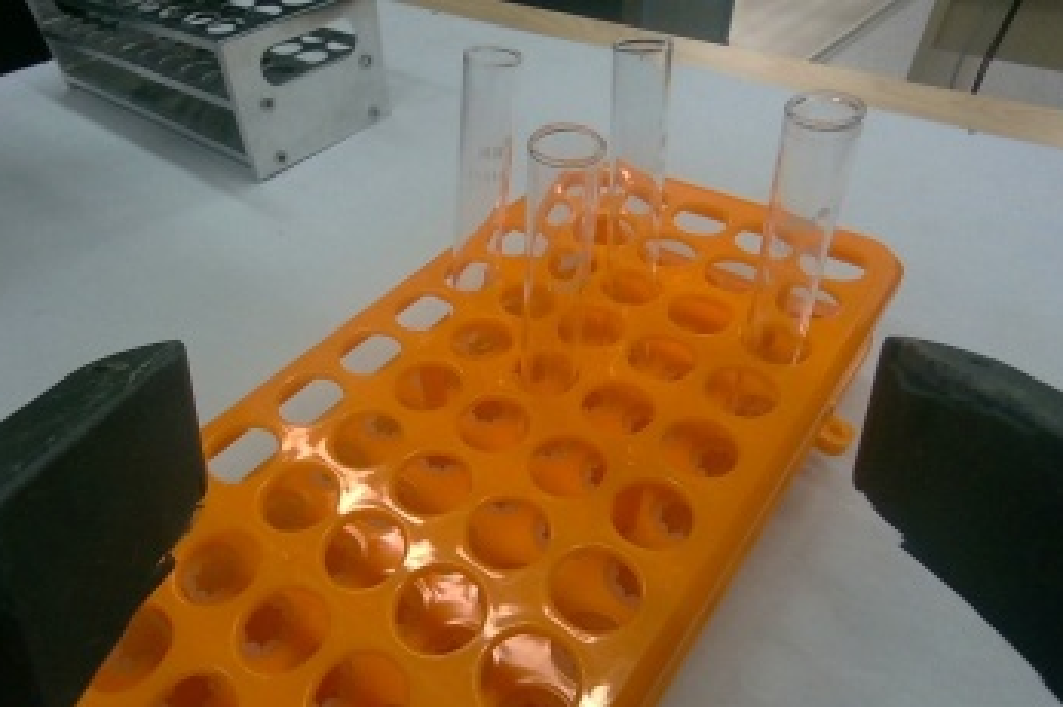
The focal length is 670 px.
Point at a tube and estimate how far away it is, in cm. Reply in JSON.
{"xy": [822, 114], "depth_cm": 13.2}
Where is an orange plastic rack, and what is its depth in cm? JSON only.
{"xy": [461, 558], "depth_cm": 14.1}
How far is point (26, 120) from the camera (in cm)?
44.8
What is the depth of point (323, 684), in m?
0.127
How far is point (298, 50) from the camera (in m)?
0.372
